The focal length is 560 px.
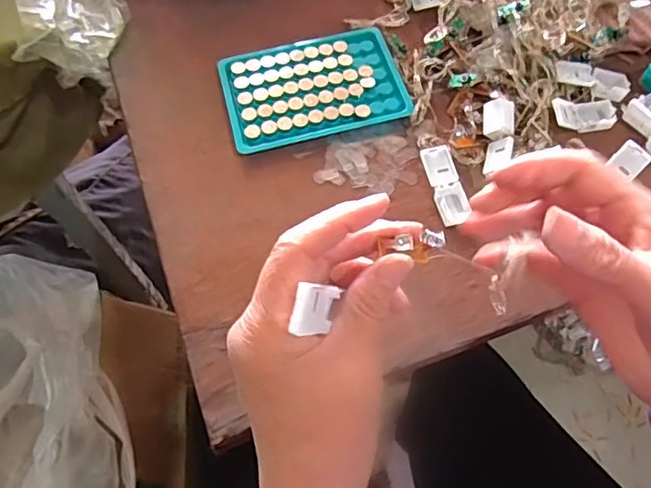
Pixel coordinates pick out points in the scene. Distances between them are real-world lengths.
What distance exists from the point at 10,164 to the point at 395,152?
0.362m

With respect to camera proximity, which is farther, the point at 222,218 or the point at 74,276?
the point at 74,276

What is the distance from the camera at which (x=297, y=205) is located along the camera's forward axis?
385 millimetres

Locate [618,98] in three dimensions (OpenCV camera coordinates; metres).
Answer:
(0.216, -0.107, 0.410)

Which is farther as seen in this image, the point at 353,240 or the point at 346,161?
the point at 346,161

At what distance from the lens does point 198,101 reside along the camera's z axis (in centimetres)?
43.5

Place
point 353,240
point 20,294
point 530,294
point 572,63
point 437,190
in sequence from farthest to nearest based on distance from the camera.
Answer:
point 20,294 > point 572,63 > point 437,190 > point 530,294 > point 353,240

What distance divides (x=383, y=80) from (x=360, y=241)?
234 millimetres

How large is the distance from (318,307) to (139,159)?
0.248 metres

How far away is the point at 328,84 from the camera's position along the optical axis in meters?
0.424

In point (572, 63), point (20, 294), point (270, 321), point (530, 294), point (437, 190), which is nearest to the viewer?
point (270, 321)

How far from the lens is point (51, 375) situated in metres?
0.448

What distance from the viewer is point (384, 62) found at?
43.8 centimetres

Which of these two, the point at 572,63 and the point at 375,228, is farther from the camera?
the point at 572,63

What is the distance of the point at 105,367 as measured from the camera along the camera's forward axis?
0.576m

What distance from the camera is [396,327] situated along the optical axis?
13.34 inches

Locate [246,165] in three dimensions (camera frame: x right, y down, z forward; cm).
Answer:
(-5.6, -5.6, 40.3)

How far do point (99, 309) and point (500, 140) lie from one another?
428 mm

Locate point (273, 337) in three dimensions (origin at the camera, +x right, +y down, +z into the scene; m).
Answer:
(-0.019, 0.035, 0.211)

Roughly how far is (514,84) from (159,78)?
27.3cm

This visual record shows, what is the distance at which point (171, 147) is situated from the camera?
1.350 feet

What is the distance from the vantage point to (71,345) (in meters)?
0.483

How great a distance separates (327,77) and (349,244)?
23.1cm
